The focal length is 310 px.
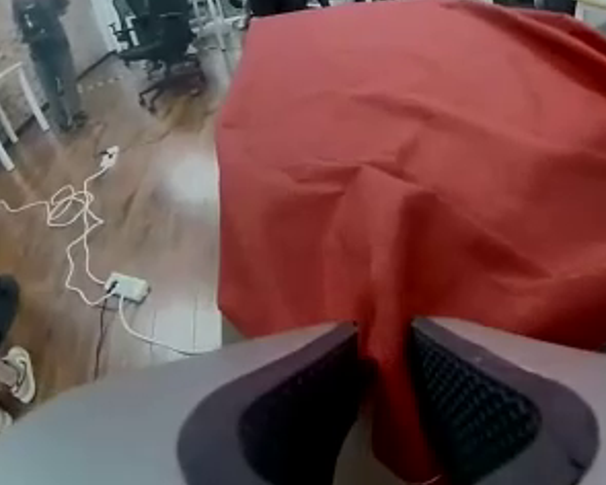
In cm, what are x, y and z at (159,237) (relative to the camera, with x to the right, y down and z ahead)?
(-64.9, -0.5, 142.7)

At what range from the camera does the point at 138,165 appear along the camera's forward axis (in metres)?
1.892

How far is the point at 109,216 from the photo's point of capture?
5.254 feet

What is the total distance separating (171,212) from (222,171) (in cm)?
134.1

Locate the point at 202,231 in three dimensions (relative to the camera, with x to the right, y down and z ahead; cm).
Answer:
(-43.8, -4.0, 139.1)

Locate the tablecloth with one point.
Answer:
(489, 151)

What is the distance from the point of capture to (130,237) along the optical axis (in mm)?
1462

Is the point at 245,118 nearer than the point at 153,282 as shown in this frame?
Yes

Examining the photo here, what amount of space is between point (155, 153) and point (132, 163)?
0.514 ft

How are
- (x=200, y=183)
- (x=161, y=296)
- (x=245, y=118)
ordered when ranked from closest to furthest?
1. (x=245, y=118)
2. (x=161, y=296)
3. (x=200, y=183)

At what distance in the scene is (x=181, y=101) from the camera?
248.1 cm

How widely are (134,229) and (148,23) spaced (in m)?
2.259

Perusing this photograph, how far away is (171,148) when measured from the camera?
193.9 centimetres

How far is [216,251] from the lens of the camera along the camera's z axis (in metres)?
1.303

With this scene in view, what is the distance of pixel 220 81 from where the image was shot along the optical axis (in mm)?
2648

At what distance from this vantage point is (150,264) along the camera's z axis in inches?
52.34

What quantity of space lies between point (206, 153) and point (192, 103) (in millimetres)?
889
